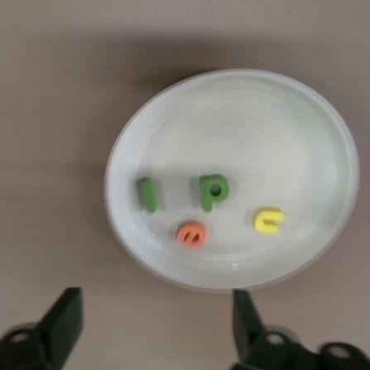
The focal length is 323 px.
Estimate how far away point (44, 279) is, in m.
0.34
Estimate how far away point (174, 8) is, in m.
0.22
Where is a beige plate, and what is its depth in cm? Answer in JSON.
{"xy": [320, 141], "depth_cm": 25.4}
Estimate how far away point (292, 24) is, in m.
0.23
